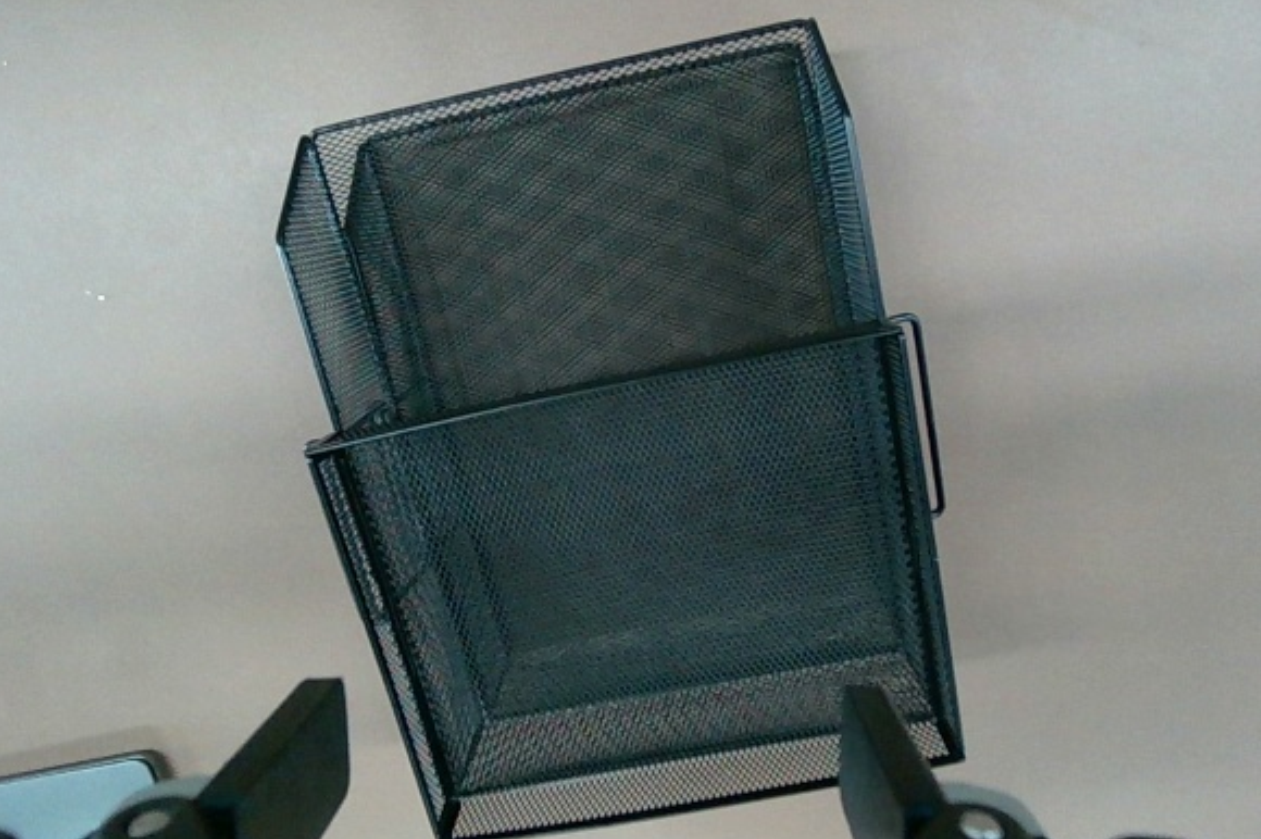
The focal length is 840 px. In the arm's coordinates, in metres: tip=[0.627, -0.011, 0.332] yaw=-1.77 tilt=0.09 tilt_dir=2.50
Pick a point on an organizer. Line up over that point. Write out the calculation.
Organizer: pixel (620, 472)
Going straight down, the gripper lands at: (655, 388)
Offset right in the picture ~ -0.021 m
Offset up in the picture ~ -0.050 m
Picture right, in the arm's axes = (cos(yaw), sin(yaw)) = (cos(-1.77), sin(-1.77)) = (-0.198, -0.980)
Picture up, in the arm's axes = (-sin(yaw), cos(yaw)) = (0.980, -0.198)
Move = offset right * picture right + offset up * picture up = -0.021 * (-0.198, -0.980) + (-0.050) * (0.980, -0.198) = (-0.045, 0.030) m
Target = tip + move = (0.627, -0.011) + (-0.045, 0.030) = (0.582, 0.019) m
Distance to move = sqrt((-0.045)**2 + 0.030**2) = 0.054 m
Lined up to begin with (within 0.02 m)? 0.054 >= 0.02, so no
